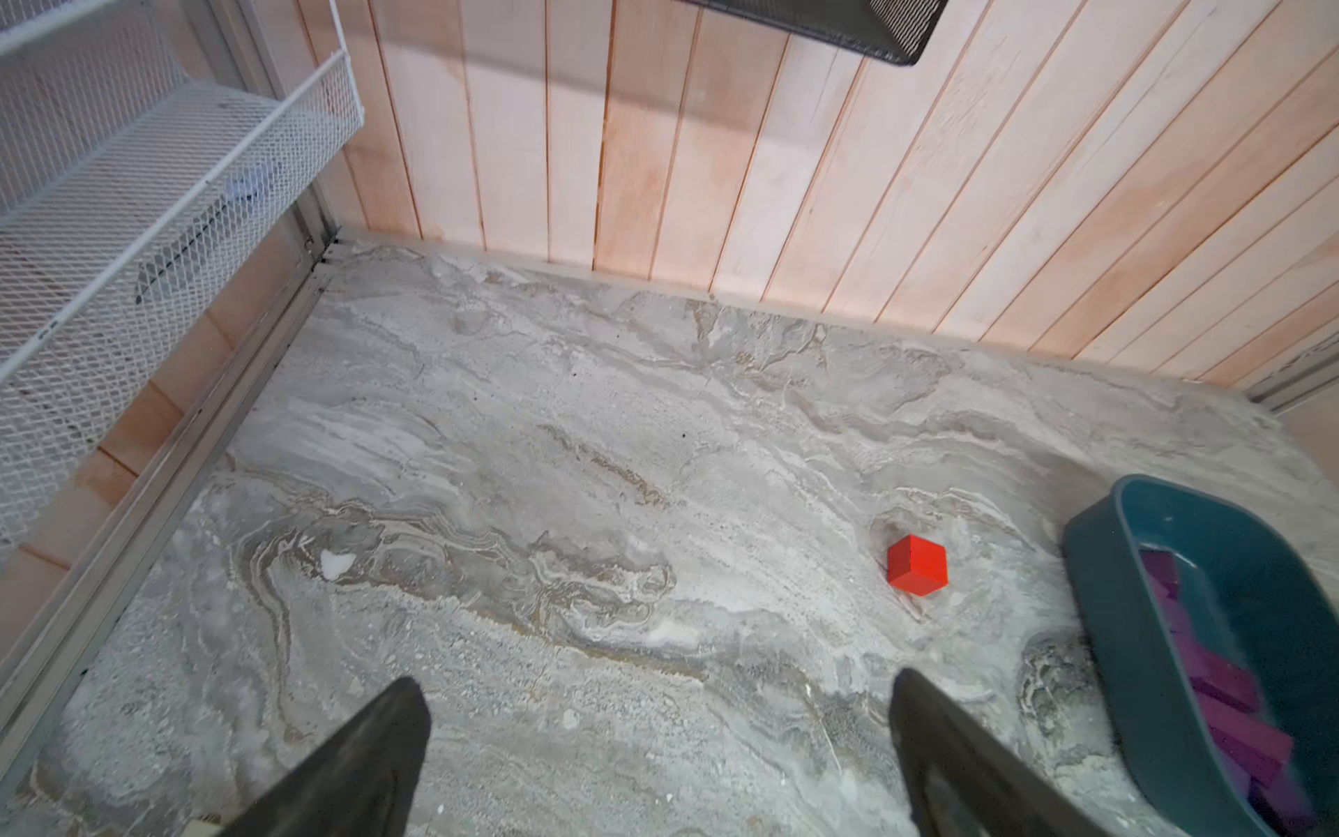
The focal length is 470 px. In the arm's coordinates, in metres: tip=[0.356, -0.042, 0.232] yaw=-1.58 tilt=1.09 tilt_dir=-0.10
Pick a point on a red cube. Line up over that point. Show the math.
Red cube: at (917, 566)
Spot straight below the gripper: (595, 751)
Gap right in the image ≈ 0.224 m
Gap up in the image ≈ 0.105 m
Image right, in the arm's axes = (cos(yaw), sin(yaw)) = (cos(-1.58), sin(-1.58)) = (-0.009, -1.000)
Image up, in the arm's axes = (-sin(yaw), cos(yaw)) = (1.000, -0.009)
Move = gap right · image right + gap up · image up = 0.224 · (-0.009, -1.000) + 0.105 · (1.000, -0.009) = (0.103, -0.225) m
Target = tip + move = (0.356, -0.042) + (0.103, -0.225) = (0.459, -0.267) m
Length of the move = √(0.103² + (-0.225)²) = 0.247 m
Lined up to begin with (within 0.02 m)? 0.247 ≥ 0.02, so no
